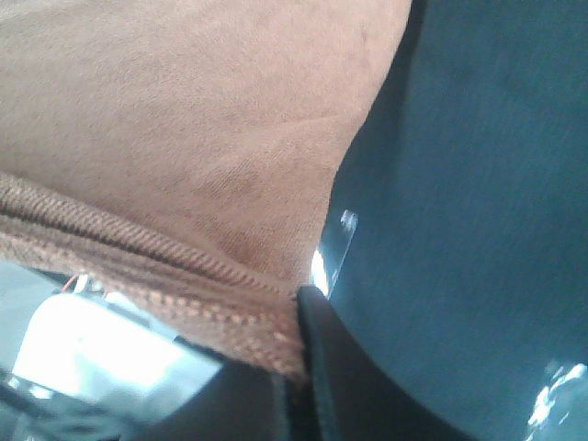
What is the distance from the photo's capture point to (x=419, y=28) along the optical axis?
0.371m

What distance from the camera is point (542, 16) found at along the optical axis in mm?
354

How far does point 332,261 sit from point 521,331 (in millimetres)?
154

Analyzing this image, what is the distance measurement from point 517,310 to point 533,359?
3.8cm

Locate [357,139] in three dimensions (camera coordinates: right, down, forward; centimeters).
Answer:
(5.3, -5.4, 38.0)

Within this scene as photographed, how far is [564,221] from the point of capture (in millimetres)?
351

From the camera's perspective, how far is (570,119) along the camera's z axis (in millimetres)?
350

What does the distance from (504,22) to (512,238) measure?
0.167 metres

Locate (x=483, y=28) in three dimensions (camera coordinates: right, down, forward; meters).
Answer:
(0.148, -0.138, 0.362)

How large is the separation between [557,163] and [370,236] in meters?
0.150

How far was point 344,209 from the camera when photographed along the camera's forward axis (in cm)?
38.2

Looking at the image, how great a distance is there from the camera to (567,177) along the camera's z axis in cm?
35.0

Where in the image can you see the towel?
[185, 138]

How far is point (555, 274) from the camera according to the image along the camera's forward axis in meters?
0.352

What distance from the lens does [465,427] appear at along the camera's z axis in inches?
14.36
